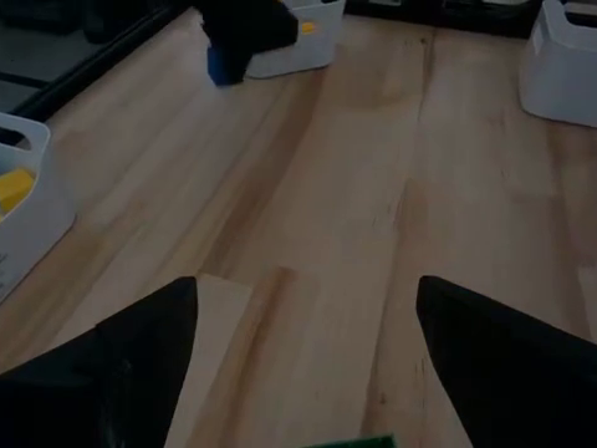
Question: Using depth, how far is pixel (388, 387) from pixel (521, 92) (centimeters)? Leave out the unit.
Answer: 40.3

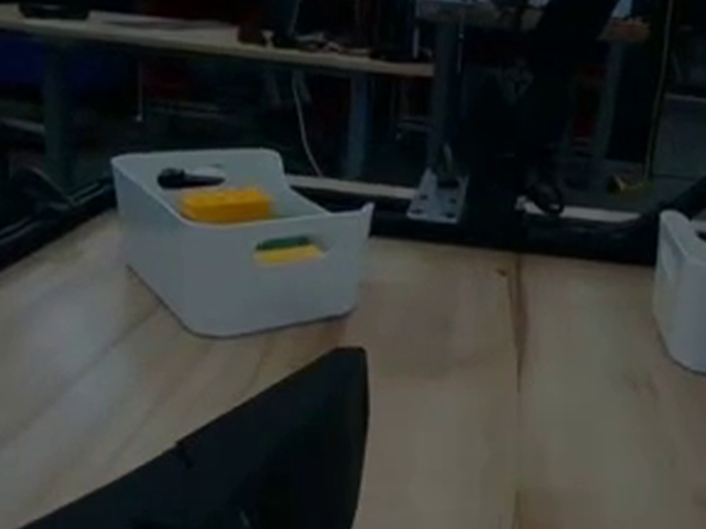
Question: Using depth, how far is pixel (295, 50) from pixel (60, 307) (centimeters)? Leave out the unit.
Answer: 231.8

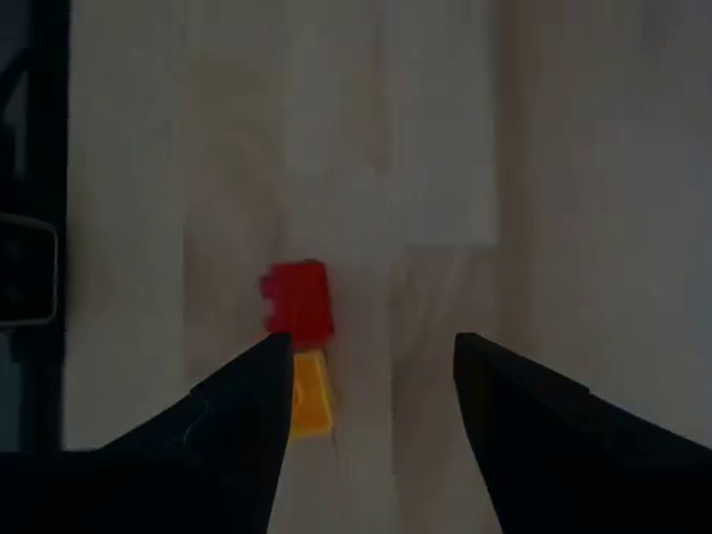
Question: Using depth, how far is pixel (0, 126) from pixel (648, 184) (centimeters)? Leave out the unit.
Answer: 28.4

